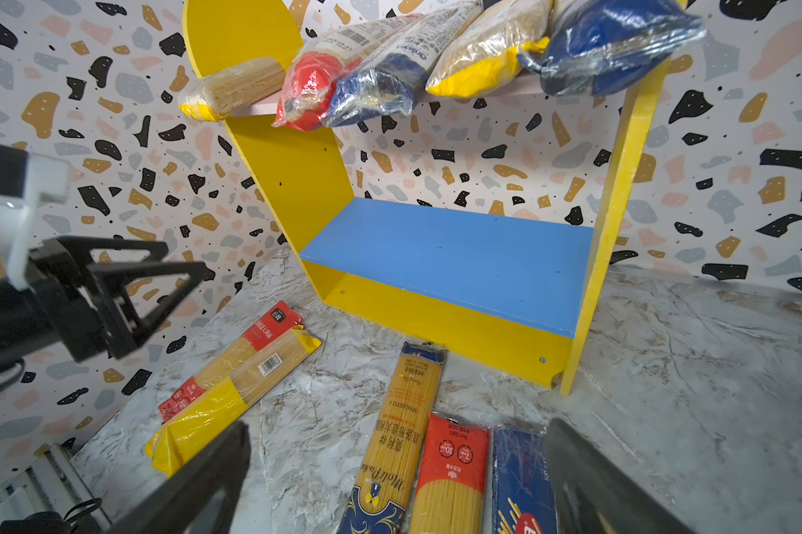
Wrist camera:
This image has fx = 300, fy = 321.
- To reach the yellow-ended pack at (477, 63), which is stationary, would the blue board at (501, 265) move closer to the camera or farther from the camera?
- Closer.
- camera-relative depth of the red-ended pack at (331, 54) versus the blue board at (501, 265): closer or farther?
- Closer.
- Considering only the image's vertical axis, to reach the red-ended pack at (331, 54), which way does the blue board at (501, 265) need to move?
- Up.
